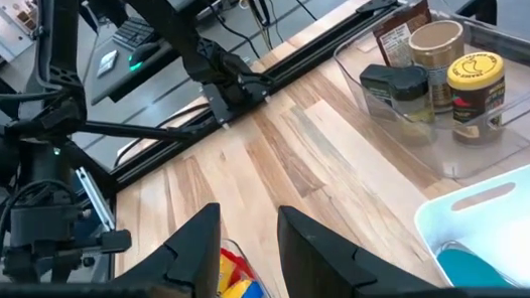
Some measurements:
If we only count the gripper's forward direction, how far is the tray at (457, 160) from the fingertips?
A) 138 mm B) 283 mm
B

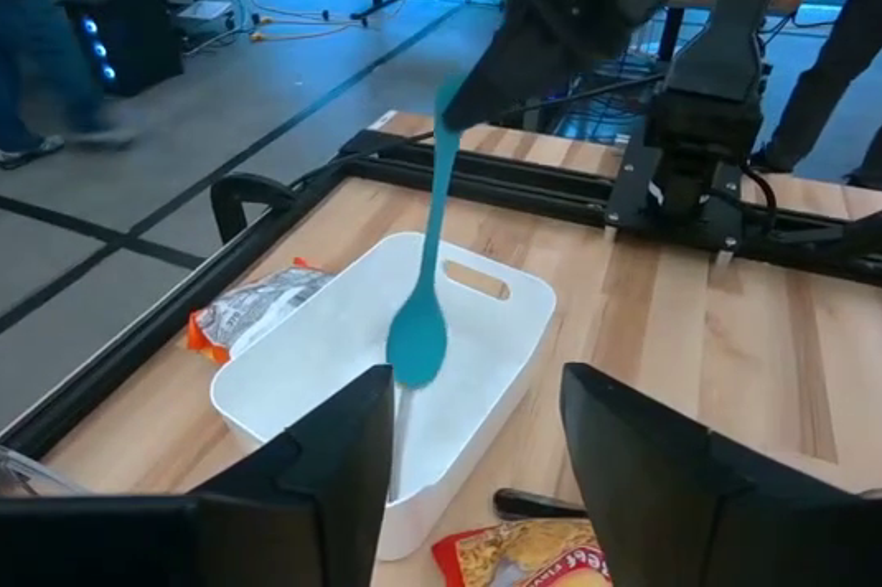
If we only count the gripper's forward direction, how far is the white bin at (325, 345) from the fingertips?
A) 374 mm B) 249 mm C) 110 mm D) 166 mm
B

